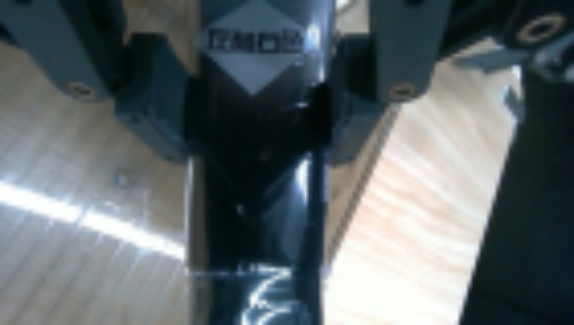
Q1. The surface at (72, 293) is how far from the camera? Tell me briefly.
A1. Approximately 0.136 meters.

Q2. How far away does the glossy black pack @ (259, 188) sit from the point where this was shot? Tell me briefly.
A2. 0.077 meters or so.

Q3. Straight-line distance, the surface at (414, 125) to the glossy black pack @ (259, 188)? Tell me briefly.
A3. About 0.217 meters apart.

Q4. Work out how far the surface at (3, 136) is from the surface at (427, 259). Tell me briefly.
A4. It comes to 0.298 meters.

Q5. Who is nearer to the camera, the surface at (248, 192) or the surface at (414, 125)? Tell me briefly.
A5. The surface at (248, 192) is closer.

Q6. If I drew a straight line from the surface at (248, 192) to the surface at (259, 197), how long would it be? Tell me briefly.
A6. Around 0.003 meters.

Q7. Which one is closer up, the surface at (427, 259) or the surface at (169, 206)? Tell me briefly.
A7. The surface at (169, 206) is in front.

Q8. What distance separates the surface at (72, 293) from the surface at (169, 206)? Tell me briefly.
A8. It's about 0.057 meters.

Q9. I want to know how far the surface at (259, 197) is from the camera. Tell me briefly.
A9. It's about 0.077 meters away.

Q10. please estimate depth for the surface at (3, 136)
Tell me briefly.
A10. Maybe 0.125 meters.

